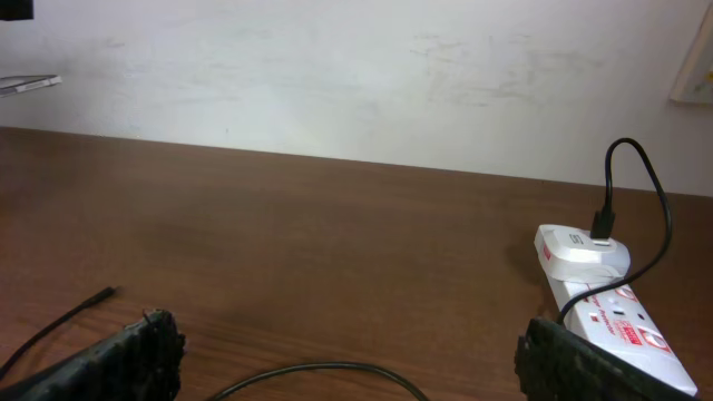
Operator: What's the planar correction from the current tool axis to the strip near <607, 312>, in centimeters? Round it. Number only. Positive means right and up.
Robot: 21, -14
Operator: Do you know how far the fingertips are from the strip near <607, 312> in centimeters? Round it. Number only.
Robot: 31
